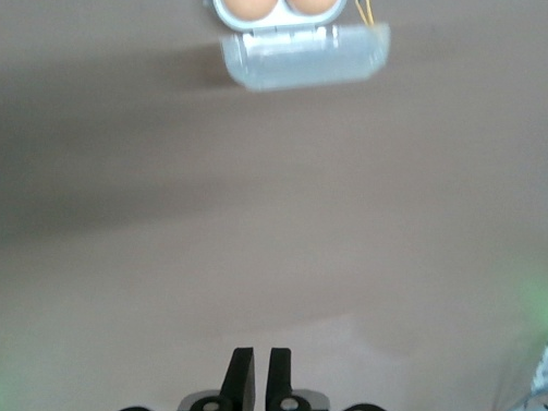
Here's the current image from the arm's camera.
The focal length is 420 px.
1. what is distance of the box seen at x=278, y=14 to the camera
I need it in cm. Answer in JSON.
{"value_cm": 30.8}
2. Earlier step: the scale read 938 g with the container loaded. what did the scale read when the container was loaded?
It read 938 g.
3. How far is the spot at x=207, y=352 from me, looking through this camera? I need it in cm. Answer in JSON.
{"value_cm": 52.9}
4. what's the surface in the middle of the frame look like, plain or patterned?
It's plain greyish with no pattern, just some soft shadows.
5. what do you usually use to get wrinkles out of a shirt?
An iron
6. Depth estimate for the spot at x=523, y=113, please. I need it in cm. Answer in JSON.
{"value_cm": 43.4}
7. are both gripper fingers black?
Yes, both fingers are black.
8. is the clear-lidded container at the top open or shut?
It's open, with the lid folded back.
